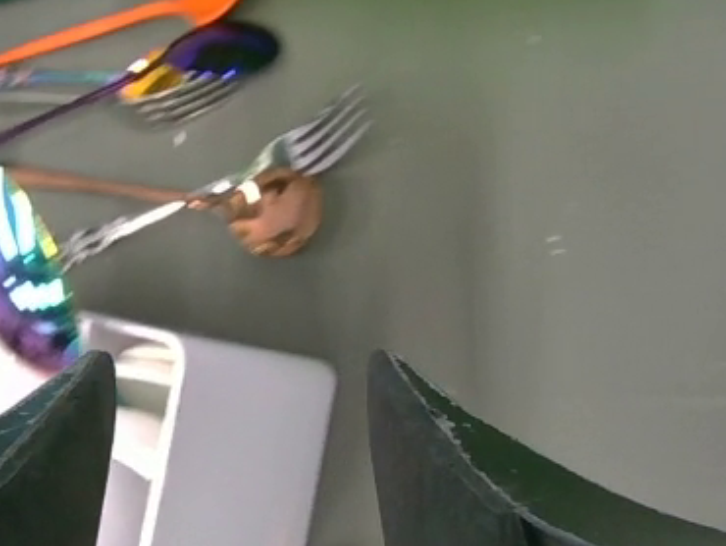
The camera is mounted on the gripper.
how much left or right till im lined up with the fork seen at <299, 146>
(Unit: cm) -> Right 2.3 cm.
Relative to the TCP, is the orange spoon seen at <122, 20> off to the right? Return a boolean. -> False
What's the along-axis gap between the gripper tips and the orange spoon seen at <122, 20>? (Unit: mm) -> 274 mm.
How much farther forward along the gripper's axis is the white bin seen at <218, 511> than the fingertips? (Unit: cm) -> 1.3 cm.
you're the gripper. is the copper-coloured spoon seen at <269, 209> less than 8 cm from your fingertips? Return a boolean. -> False
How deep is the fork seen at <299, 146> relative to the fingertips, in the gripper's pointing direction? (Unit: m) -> 0.183 m.
